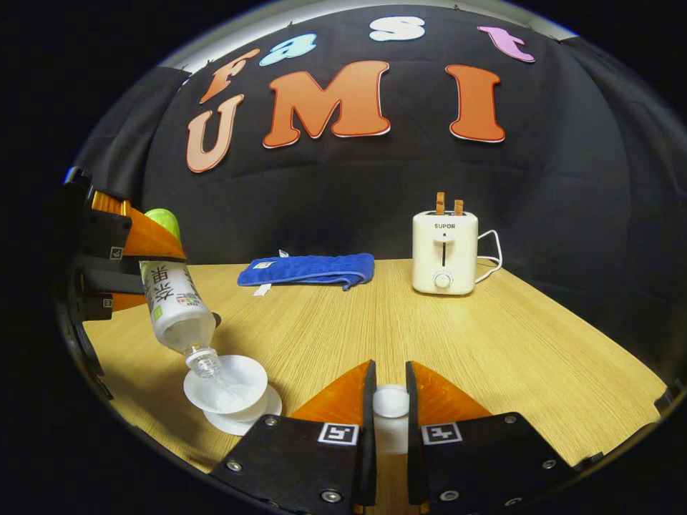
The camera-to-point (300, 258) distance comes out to 63.8cm.
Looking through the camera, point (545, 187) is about 44.8cm away.
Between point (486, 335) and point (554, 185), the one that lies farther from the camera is point (554, 185).
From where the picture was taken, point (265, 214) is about 66.8cm away.
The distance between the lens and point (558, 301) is 45.9cm.
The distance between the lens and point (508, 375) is 16.9cm.
